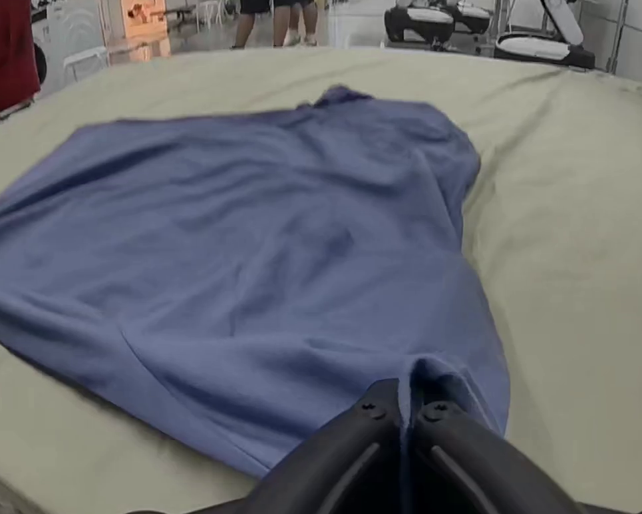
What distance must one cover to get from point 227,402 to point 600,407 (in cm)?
20.4

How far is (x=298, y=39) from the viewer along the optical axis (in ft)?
10.12

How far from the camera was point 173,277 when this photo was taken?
278mm

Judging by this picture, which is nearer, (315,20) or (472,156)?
(472,156)

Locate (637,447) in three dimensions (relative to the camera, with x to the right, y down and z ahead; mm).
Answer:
(166, 113, 142)

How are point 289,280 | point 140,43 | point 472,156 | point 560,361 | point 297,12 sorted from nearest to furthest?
point 560,361 < point 289,280 < point 472,156 < point 297,12 < point 140,43

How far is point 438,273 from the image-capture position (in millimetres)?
247

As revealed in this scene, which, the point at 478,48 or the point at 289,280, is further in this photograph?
the point at 478,48

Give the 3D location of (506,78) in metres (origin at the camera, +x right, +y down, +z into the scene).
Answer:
(0.399, -0.397, 0.705)

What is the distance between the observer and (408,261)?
26.0cm

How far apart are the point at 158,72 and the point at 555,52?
2.35 meters

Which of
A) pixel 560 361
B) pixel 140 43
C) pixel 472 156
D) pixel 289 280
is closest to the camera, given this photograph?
pixel 560 361

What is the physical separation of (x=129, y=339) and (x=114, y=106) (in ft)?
2.28

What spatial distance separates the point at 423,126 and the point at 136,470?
44.9 cm

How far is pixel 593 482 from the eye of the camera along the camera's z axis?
0.448 ft

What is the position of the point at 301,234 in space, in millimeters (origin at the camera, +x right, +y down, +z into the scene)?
(-16, -18, 298)

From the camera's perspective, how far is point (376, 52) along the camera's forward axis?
0.92m

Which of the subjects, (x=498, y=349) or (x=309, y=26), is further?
(x=309, y=26)

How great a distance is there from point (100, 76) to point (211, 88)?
662 millimetres

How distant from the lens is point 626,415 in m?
0.16

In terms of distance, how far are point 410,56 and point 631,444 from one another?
3.129 ft

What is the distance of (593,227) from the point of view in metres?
0.29

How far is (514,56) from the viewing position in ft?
6.72
